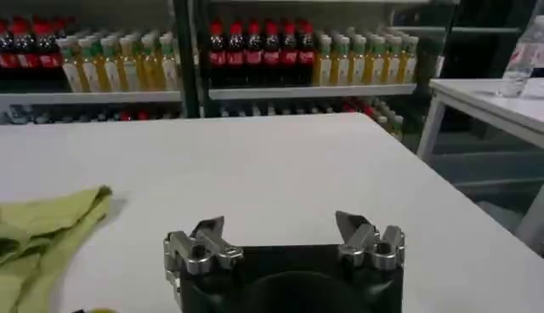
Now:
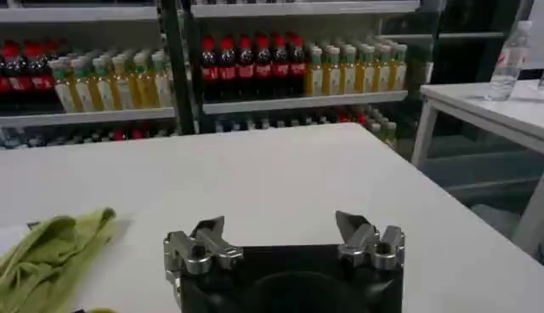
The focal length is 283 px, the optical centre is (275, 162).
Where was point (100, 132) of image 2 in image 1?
[106, 112]
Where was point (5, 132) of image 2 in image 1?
[12, 109]
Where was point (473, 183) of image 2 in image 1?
[477, 181]
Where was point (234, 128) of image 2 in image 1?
[239, 114]
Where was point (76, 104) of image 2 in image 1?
[83, 84]
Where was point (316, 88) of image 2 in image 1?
[324, 77]
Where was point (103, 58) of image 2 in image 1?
[111, 38]
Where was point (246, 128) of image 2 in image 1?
[252, 114]
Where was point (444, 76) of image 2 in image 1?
[455, 70]
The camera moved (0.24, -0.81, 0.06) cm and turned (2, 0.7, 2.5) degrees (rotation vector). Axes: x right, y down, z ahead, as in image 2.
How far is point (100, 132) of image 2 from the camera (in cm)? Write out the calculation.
In image 1: (106, 112)
Lens distortion: small
Corrected for the turn = (106, 112) rotated by (-2, -0.7, -2.5) degrees = (100, 129)
Shift in y = 129 − 132 = -3 px, too small to triangulate
Depth ≈ 130.0 cm
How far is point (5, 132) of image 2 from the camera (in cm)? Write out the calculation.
In image 1: (12, 109)
Lens distortion: small
Corrected for the turn = (12, 109) rotated by (-2, -0.7, -2.5) degrees = (5, 130)
Shift in y = 130 − 132 = -2 px, too small to triangulate
Depth ≈ 127.5 cm
